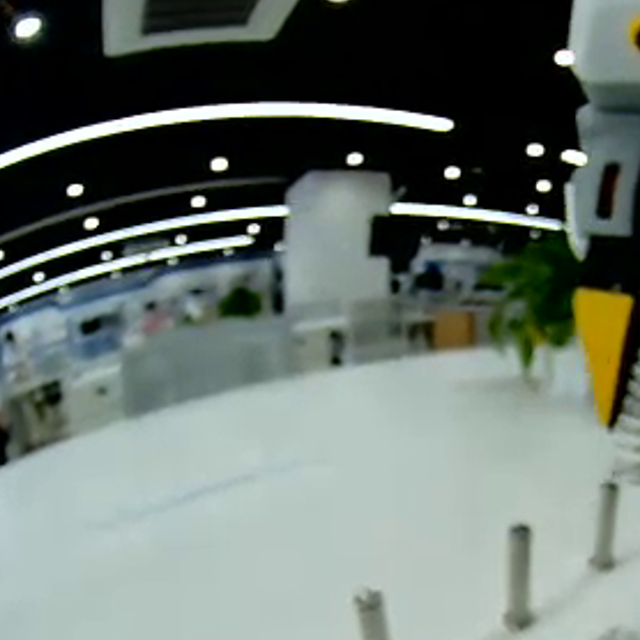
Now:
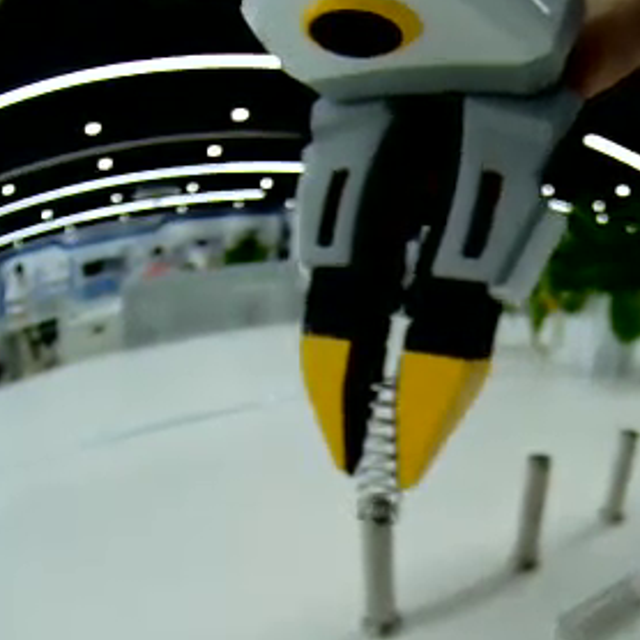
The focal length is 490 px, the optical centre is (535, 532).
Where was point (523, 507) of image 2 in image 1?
[509, 574]
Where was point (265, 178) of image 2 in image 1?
[252, 224]
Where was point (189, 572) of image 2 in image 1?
out of view
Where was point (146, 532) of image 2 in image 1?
[167, 615]
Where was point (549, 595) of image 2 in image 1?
out of view
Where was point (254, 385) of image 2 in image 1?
[256, 450]
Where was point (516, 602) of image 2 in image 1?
out of view
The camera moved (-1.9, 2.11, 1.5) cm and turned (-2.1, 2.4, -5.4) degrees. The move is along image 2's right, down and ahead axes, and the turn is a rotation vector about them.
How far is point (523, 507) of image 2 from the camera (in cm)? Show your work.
In image 1: (509, 574)
Lens distortion: small
Without the rotation = (509, 574) rotated by (2.1, -2.4, 5.4) degrees = (485, 552)
Disparity in y = 552 - 507 = 45 px
Pixels from centre = 552 - 532 = 20 px
Depth = (focal length · move down - pixels from centre · move ahead) / disparity = (490 · 2.11 - 20 · 1.5) / 45 = (1033.9 - 30) / 45 = 1003.9 / 45 = 22.3 cm
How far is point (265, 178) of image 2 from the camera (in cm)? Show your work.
In image 1: (252, 224)
Lens distortion: too large to triangulate
Depth ≈ 370.3 cm
